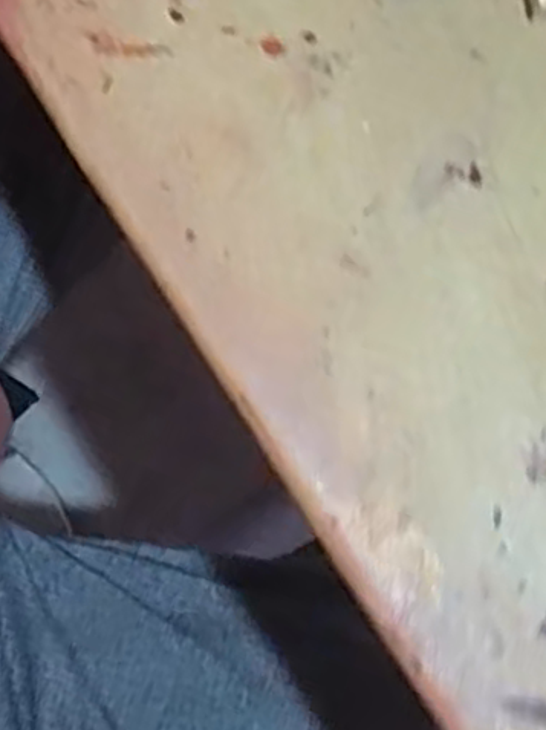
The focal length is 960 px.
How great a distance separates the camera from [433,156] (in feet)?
0.909

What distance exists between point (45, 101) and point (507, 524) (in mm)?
171

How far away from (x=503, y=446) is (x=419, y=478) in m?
0.024

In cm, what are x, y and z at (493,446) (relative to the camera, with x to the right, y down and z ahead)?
(5.6, 2.0, 25.9)

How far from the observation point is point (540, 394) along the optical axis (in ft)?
0.865

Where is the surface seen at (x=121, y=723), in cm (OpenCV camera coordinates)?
(-6.5, 14.9, 41.6)

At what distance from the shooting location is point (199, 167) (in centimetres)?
26.8

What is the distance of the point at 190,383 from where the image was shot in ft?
3.144

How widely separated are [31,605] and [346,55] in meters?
0.276

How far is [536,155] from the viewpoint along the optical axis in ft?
0.917

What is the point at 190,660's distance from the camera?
1.441 feet

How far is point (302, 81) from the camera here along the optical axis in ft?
0.919

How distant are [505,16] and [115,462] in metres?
0.749

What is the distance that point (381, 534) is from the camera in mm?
249

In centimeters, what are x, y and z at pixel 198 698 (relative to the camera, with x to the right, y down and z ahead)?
(-3.4, 14.3, 43.1)

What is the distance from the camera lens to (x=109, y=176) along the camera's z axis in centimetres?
26.4

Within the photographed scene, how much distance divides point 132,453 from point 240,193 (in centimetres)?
72.9

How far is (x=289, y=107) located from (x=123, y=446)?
2.393 ft
